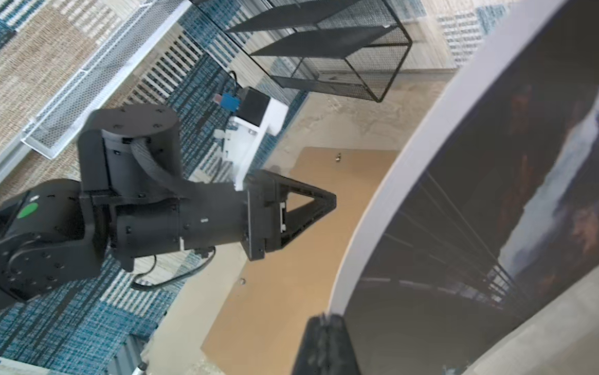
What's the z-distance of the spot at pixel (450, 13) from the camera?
approx. 51.0 cm

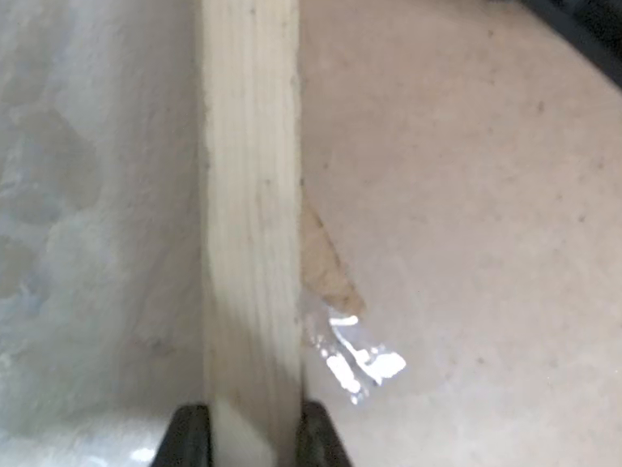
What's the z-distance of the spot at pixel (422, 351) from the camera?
approx. 11.5 cm

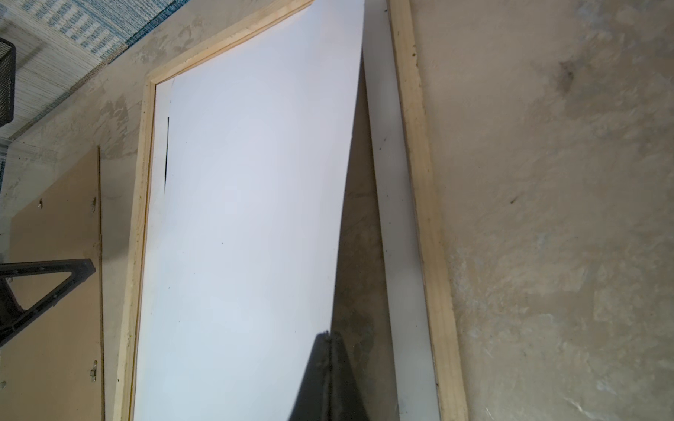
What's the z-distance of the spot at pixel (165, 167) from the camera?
approx. 29.9 cm

